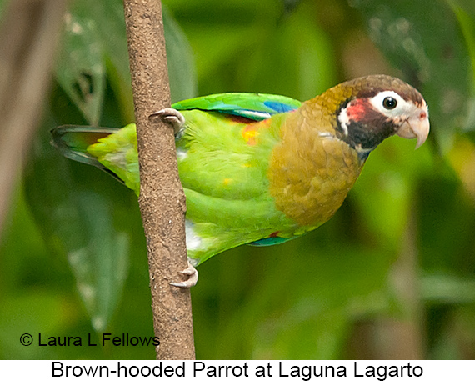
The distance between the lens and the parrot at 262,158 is 510mm.
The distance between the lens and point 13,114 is 487mm.
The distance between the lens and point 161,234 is 439mm.
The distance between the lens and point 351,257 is 738mm.
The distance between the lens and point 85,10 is 563mm.
